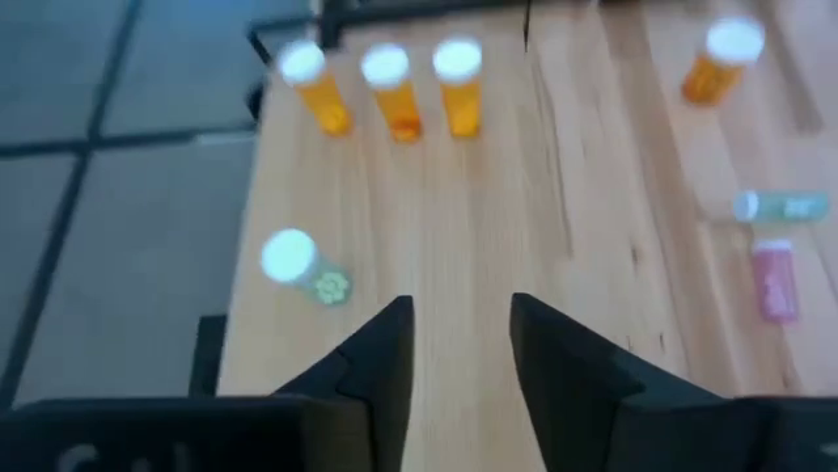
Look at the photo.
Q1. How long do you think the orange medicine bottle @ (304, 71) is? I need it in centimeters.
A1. 6 cm

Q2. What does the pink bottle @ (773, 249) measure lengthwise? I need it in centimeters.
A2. 7 cm

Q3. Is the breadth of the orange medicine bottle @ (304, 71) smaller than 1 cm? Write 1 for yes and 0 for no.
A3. 0

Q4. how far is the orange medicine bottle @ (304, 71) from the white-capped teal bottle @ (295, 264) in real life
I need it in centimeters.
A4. 12 cm

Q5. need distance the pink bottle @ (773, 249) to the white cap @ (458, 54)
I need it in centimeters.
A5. 32 cm

